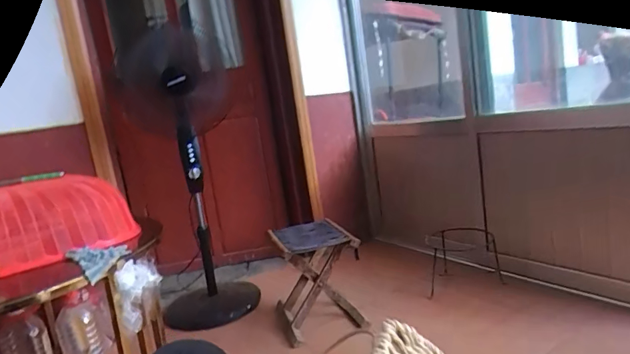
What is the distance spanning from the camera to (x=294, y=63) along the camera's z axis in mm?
1568

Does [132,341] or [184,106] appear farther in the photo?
[184,106]

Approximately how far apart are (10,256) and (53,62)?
68.9cm

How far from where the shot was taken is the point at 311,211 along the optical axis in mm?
1885

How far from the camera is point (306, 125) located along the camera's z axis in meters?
1.68

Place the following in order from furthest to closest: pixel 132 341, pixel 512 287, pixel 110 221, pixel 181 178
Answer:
pixel 181 178 → pixel 512 287 → pixel 110 221 → pixel 132 341

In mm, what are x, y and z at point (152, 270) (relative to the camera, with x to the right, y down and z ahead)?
(-381, 220, 985)

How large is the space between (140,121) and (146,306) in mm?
880

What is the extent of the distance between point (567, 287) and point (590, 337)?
27.5cm

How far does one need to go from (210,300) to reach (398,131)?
1.15m

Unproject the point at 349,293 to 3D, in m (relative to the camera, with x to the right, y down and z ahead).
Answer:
(0.136, 0.451, 1.631)

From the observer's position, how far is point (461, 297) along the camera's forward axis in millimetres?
1528

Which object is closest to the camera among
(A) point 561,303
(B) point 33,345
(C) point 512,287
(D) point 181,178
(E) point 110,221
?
(E) point 110,221

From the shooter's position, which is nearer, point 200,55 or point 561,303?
point 561,303

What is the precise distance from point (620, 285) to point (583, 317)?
0.491ft

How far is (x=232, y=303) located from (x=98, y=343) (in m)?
0.47

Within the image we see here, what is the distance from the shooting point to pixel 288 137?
1.80 m

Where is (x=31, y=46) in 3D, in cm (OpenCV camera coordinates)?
(-86.3, -39.8, 127.8)

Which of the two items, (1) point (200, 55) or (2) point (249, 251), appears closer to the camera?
(1) point (200, 55)

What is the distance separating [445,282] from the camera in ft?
5.20

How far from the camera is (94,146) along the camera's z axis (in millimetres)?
1384

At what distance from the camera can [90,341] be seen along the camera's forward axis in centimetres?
128.2

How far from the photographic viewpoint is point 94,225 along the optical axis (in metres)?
1.01
